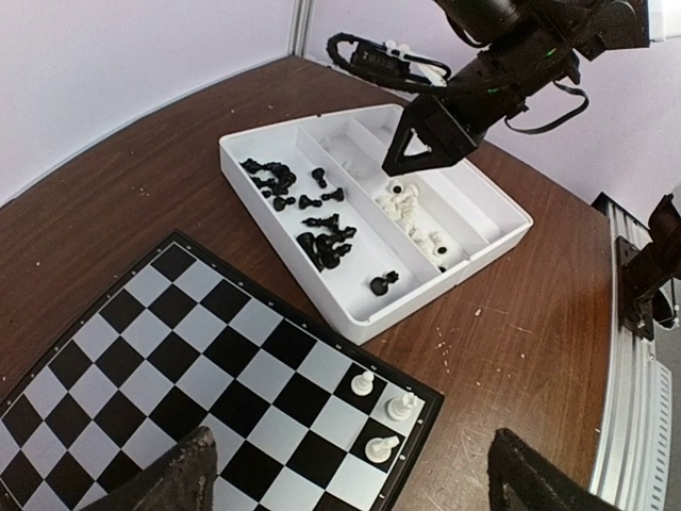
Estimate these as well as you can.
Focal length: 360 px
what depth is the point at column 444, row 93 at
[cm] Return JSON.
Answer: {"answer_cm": 27}
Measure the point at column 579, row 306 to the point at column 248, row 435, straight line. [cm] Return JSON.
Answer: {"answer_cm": 39}
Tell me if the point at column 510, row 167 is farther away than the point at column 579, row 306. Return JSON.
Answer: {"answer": true}
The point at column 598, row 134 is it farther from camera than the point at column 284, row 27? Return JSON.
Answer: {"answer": false}
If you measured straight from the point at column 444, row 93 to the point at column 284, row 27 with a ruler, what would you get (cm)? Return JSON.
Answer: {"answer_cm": 55}
